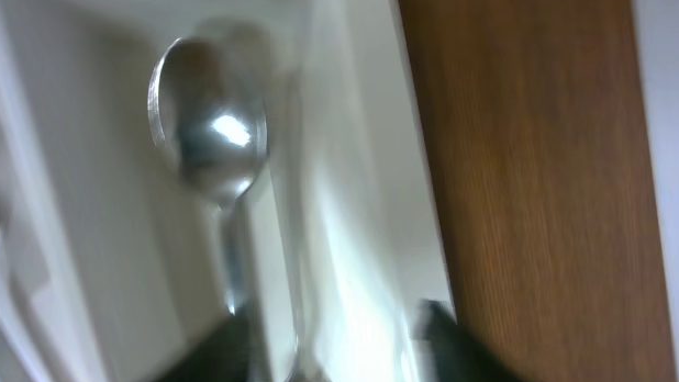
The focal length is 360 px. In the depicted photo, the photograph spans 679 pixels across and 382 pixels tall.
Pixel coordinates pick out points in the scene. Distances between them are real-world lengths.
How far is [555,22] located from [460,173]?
0.364 ft

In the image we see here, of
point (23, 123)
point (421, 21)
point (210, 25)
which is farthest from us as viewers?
point (421, 21)

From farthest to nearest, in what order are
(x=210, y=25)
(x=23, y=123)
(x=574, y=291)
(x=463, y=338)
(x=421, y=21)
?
(x=574, y=291)
(x=421, y=21)
(x=210, y=25)
(x=23, y=123)
(x=463, y=338)

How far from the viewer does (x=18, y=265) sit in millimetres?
140

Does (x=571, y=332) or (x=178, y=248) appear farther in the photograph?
(x=571, y=332)

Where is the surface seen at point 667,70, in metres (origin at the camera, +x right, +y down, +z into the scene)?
(0.194, -0.071, 0.209)

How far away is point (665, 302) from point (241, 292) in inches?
10.75

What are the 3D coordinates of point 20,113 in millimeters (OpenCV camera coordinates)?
(-90, -22, 99)

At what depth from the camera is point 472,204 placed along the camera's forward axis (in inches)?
7.69

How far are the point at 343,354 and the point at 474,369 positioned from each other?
5.04 inches

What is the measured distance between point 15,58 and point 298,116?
9.7cm

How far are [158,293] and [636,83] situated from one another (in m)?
0.29

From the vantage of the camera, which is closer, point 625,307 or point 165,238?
point 165,238

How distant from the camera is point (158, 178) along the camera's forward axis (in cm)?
14.3

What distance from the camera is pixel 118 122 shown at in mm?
130

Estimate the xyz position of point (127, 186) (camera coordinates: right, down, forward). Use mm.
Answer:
(-80, -2, 134)

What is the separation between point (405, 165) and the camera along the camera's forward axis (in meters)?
0.13

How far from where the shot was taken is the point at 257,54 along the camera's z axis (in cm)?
14.9

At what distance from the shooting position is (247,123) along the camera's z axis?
14.8 cm

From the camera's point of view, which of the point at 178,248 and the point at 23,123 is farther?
the point at 178,248

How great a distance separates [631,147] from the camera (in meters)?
0.23

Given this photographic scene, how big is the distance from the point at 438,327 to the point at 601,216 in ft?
0.67

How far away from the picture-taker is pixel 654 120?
0.22 meters
